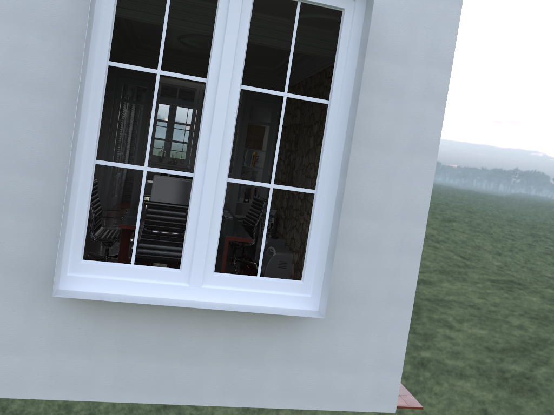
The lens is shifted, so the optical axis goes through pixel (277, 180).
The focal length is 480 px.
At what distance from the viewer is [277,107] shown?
8.48m

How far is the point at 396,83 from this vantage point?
3.07 metres

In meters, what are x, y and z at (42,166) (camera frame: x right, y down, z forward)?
(-1.32, -0.08, 2.69)

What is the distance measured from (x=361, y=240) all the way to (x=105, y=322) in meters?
1.64

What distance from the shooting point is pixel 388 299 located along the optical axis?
3171mm

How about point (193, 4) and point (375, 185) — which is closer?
point (375, 185)

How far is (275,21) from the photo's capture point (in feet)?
16.4

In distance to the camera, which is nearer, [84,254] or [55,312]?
[55,312]

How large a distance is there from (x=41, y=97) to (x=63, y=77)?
0.53 feet

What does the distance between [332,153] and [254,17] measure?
2619mm

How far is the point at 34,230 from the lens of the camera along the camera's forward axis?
8.88 feet

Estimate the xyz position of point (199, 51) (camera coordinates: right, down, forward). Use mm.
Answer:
(-1170, -1949, 7221)

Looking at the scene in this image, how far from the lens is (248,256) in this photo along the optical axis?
7440 millimetres

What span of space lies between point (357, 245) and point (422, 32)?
1.43m

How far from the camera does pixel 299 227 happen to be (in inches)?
242

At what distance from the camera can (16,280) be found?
2.71 meters

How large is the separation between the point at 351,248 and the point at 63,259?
5.63 feet

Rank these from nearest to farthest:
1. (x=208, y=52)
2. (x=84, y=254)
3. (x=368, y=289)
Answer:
(x=368, y=289)
(x=84, y=254)
(x=208, y=52)

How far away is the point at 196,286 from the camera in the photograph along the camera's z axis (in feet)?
9.10

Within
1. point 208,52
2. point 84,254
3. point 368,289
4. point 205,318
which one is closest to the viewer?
point 205,318

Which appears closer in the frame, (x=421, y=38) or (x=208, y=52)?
(x=421, y=38)

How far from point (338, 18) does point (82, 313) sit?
3.41 m

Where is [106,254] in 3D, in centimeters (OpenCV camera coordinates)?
(-196, 85, 549)
